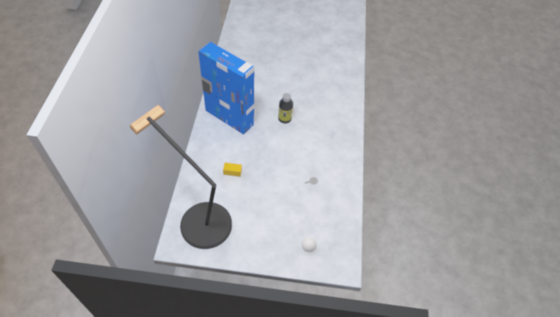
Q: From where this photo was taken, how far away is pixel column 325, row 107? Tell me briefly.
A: 170 cm, roughly.
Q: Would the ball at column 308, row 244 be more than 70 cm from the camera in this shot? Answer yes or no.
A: Yes.
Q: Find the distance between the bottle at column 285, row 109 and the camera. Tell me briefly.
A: I'd estimate 158 cm.
